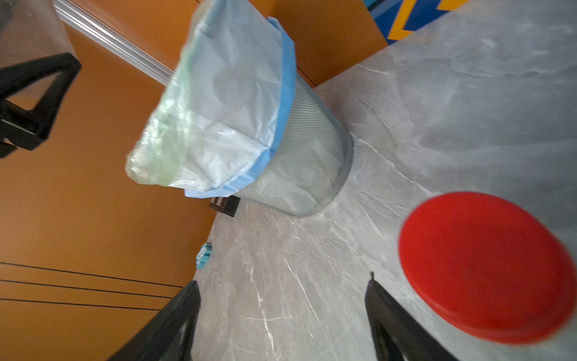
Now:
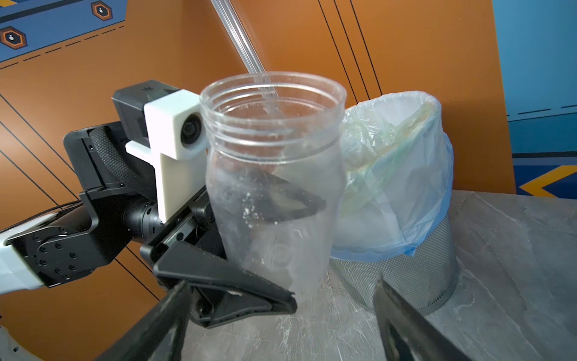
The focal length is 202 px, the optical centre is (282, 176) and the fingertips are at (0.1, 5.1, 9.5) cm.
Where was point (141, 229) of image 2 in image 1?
out of view
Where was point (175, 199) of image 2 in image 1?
out of view
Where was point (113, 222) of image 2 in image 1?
out of view
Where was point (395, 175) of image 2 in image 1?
[199, 90]
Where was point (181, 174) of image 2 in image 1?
out of view
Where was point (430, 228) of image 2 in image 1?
[278, 123]
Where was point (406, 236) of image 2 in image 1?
[265, 142]
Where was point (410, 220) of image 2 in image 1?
[256, 126]
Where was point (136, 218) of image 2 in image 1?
out of view
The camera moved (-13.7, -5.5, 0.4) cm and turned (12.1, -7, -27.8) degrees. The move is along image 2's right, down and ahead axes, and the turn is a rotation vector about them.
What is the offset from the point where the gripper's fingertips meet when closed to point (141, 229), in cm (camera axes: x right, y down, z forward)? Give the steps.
In image 1: out of view, so can't triangulate
Depth ≈ 18.5 cm
Right of the camera ≈ -12.9 cm
Down from the camera ≈ 4.6 cm
Offset = (right, down, depth) - fingertips = (-12.9, 4.6, 18.5) - (0.1, 5.1, 9.5) = (-13.0, -0.5, 9.0) cm
Is that point where the fingertips would close? no
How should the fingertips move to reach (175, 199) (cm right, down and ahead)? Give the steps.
In image 1: out of view, so can't triangulate
Depth ≈ 14.1 cm
Right of the camera = (x - centre x) * depth / focal length = (175 - 282) * 14.1 / 202 = -7.5 cm
Down from the camera = (y - centre y) * depth / focal length = (199 - 176) * 14.1 / 202 = 1.6 cm
Offset = (right, down, depth) - fingertips = (-7.5, 1.6, 14.1) - (0.1, 5.1, 9.5) = (-7.6, -3.5, 4.6) cm
Is that point where the fingertips would close? no
